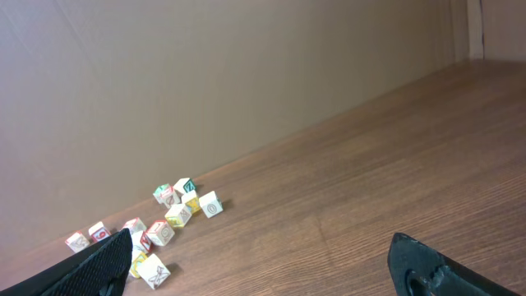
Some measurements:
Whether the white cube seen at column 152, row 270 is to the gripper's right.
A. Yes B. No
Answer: B
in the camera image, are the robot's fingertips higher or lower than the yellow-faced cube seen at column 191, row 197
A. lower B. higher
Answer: A
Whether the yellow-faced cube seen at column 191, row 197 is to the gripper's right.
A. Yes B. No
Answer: B
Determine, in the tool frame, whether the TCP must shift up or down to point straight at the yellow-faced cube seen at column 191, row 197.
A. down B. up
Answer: A
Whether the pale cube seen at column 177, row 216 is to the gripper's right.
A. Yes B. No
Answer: B
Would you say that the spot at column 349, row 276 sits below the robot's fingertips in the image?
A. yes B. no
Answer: A
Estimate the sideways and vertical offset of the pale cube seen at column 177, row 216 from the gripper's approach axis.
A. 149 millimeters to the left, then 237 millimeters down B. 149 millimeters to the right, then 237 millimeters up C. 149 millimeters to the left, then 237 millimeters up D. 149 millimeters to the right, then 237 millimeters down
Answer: A
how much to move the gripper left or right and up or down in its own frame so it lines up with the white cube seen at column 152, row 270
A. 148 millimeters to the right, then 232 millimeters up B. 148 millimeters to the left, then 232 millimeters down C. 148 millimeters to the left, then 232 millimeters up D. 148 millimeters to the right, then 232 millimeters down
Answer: B
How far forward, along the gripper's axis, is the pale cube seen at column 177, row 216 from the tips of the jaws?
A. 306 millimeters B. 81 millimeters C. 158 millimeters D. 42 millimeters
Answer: A
